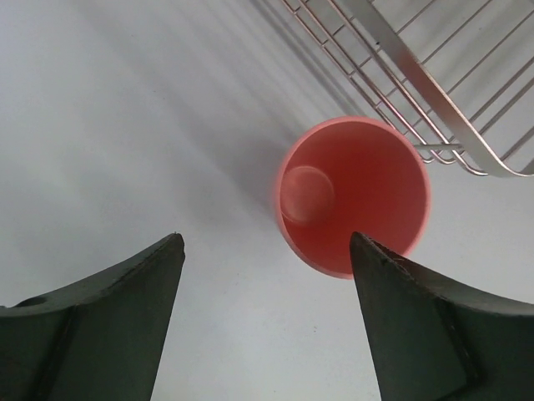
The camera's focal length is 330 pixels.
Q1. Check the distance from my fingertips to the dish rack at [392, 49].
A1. About 11.1 centimeters

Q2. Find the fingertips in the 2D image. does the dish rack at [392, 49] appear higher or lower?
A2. Higher

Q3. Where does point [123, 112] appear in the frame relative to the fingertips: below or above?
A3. Above

